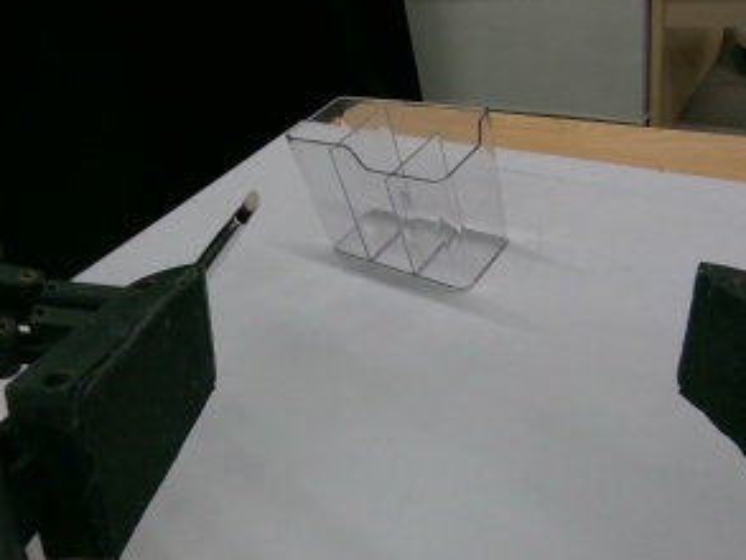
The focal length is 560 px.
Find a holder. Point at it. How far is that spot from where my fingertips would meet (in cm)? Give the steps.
Where the fingertips would meet: pixel (439, 285), depth: about 11.2 cm
Holder: pixel (395, 159), depth: about 37.9 cm
Ahead = object depth - fingertip depth = 37.9 - 11.2 = 26.7 cm
Right of the fingertips: about -0.9 cm
Down from the fingertips: about -7.1 cm
Straight-line distance = sqrt(ahead^2 + right^2 + down^2) = sqrt(26.7^2 + (-0.9)^2 + (-7.1)^2) = 27.6 cm
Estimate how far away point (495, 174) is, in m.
0.35
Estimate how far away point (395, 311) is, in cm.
35.9
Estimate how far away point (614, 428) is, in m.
0.26
